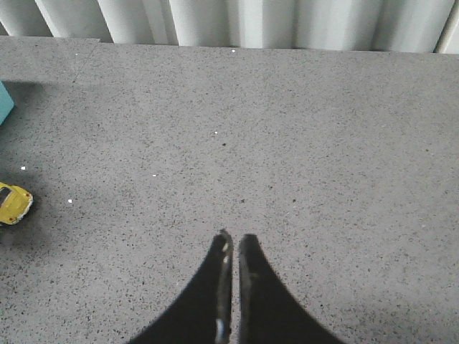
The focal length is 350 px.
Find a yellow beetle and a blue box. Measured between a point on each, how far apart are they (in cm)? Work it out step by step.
Yellow beetle: pixel (16, 200), depth ~ 41.8 cm
Blue box: pixel (7, 104), depth ~ 53.6 cm
Gap in the image plane ~ 15.9 cm
Depth gap = 53.6 - 41.8 = 11.8 cm
Total distance = sqrt(gap in the image plane**2 + depth gap**2) = sqrt(15.9**2 + 11.8**2) = 19.8 cm
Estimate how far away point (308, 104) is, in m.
0.51
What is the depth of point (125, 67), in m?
0.60
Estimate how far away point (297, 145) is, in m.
0.46
